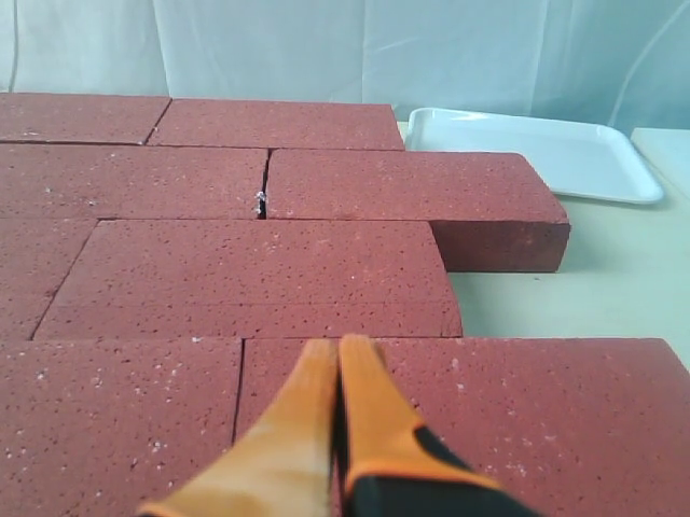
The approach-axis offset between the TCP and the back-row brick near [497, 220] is 27.5 cm.
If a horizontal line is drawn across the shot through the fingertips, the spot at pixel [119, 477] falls below it.
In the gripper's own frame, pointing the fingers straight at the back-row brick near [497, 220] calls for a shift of 11.9 cm to the right and 5.6 cm down.
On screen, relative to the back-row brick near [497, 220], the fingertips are lower.
